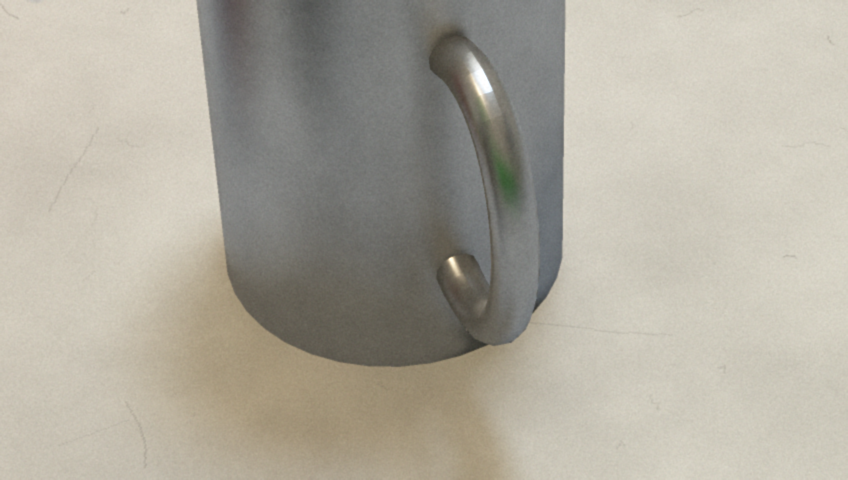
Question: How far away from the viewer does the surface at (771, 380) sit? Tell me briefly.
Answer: It's roughly 564 mm from the lens.

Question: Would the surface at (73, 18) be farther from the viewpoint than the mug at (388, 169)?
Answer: Yep

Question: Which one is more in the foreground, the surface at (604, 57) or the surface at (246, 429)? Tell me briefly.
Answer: The surface at (246, 429), it seems.

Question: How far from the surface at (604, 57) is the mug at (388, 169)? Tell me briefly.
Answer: Estimated: 135 mm.

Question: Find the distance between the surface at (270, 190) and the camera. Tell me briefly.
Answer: About 545 mm.

